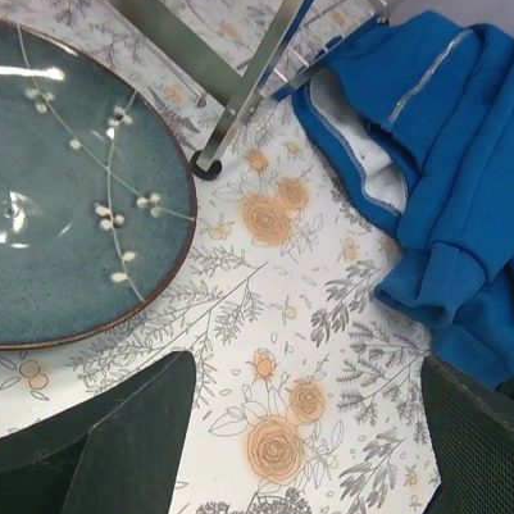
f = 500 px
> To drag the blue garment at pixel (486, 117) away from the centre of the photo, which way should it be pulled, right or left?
right
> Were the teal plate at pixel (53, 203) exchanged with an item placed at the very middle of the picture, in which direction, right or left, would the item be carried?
left
